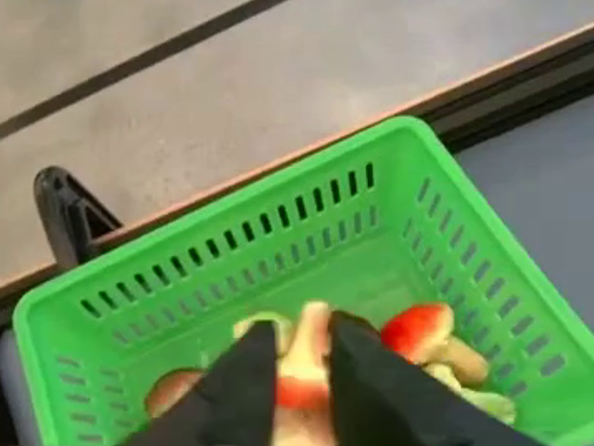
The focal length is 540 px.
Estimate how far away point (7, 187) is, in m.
1.472
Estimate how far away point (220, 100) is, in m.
1.395
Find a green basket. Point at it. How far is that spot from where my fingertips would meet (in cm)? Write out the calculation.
Where the fingertips would meet: at (302, 351), depth ~ 11.0 cm
Green basket: at (368, 232), depth ~ 22.1 cm
Ahead = object depth - fingertip depth = 22.1 - 11.0 = 11.1 cm
Right of the fingertips ~ 3.7 cm
Down from the fingertips ~ -2.9 cm
Total distance = sqrt(ahead**2 + right**2 + down**2) = sqrt(11.1**2 + 3.7**2 + (-2.9)**2) = 12.1 cm
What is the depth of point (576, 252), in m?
0.209
